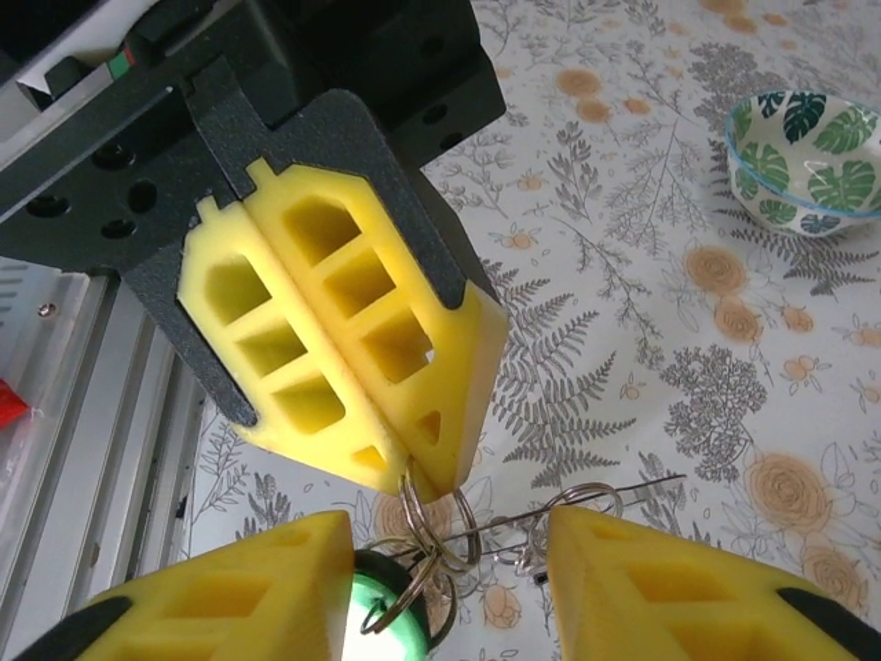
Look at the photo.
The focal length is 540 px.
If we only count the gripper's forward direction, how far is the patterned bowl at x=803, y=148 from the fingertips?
The axial distance from the jaws to the patterned bowl at x=803, y=148 is 13.3 in.
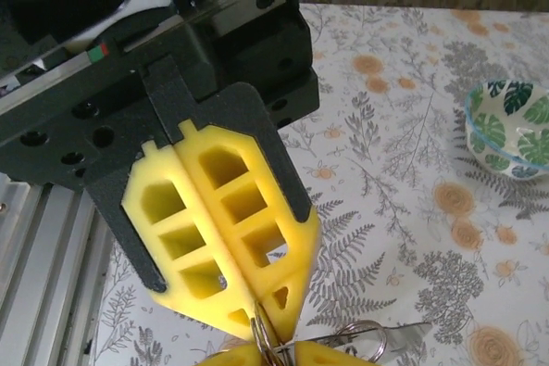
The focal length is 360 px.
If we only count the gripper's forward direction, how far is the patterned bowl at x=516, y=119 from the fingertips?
The axial distance from the jaws to the patterned bowl at x=516, y=119 is 13.0 in.
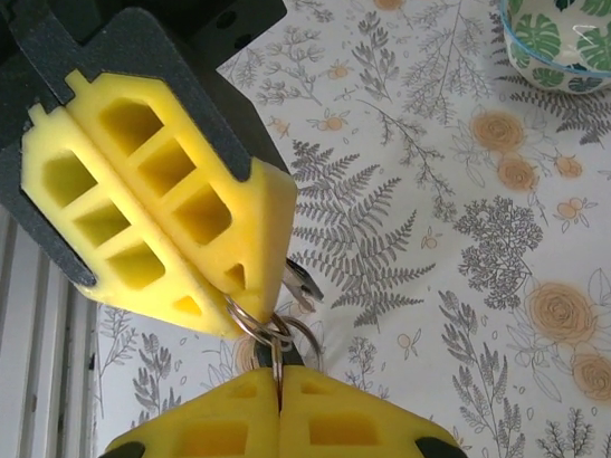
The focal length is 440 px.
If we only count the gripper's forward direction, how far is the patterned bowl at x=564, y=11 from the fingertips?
The axial distance from the jaws to the patterned bowl at x=564, y=11 is 13.2 in.
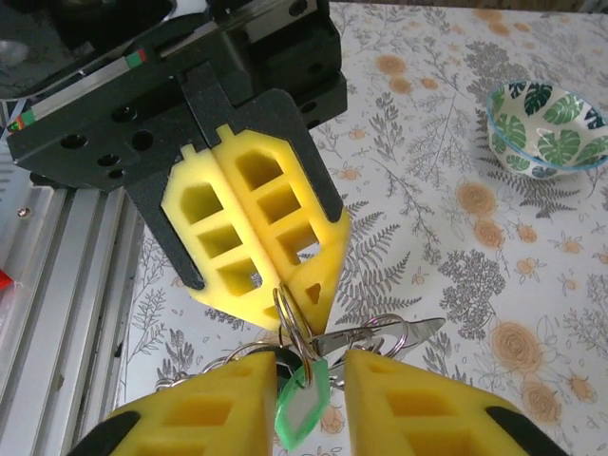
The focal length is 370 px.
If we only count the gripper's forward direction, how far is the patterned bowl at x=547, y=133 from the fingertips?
The axial distance from the jaws to the patterned bowl at x=547, y=133 is 13.4 in.
